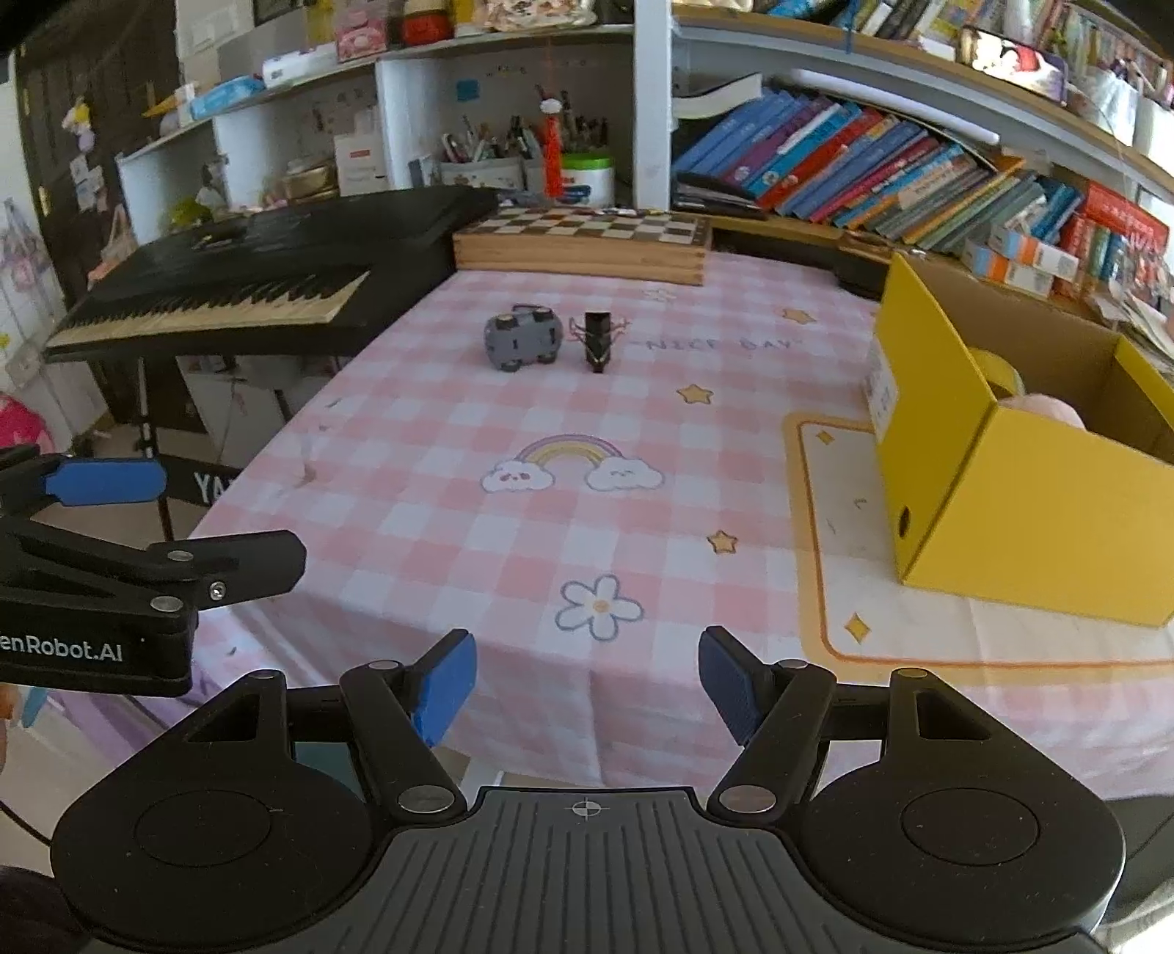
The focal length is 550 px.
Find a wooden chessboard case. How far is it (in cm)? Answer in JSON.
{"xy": [654, 246], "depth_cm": 52.4}
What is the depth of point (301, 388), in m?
1.055
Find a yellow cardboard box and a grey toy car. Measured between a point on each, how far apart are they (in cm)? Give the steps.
Yellow cardboard box: pixel (1004, 505), depth: about 20.3 cm
Grey toy car: pixel (527, 336), depth: about 40.0 cm
Difference in the image plane: about 27.3 cm
Depth difference = 40.0 - 20.3 = 19.7 cm
Total distance = sqrt(difference in the image plane^2 + depth difference^2) = sqrt(27.3^2 + 19.7^2) = 33.7 cm
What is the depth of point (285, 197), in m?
0.818
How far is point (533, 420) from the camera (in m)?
0.364
